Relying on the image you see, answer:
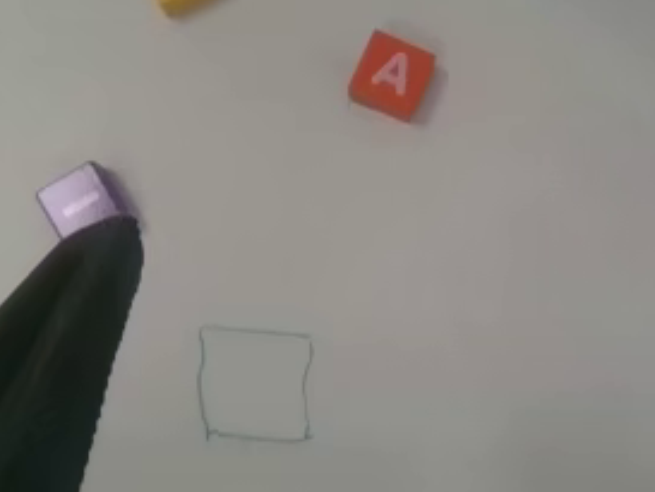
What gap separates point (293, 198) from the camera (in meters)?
0.357

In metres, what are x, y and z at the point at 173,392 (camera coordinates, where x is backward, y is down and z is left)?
(-0.349, 0.066, 0.068)

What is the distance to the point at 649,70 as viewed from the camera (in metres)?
0.357

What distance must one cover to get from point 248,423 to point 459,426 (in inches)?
3.70

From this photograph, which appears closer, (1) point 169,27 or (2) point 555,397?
(2) point 555,397

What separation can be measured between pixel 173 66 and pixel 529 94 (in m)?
0.164

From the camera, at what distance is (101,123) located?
0.365m

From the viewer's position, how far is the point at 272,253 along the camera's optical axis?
0.354 m

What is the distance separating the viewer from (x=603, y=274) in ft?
1.136

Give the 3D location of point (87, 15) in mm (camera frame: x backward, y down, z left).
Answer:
(-372, -106, 111)

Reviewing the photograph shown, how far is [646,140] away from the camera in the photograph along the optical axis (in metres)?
0.353

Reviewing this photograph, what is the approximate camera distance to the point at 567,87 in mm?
358

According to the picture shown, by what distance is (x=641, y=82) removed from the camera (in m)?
0.356

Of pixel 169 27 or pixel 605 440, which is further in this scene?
pixel 169 27

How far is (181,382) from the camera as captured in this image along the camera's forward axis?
1.146 feet

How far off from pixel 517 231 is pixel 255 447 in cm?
15.2

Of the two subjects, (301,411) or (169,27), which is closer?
(301,411)

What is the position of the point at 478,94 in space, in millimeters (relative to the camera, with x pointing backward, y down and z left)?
(-359, -69, -70)

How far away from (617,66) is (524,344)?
0.136m

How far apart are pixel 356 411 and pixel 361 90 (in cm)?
14.2
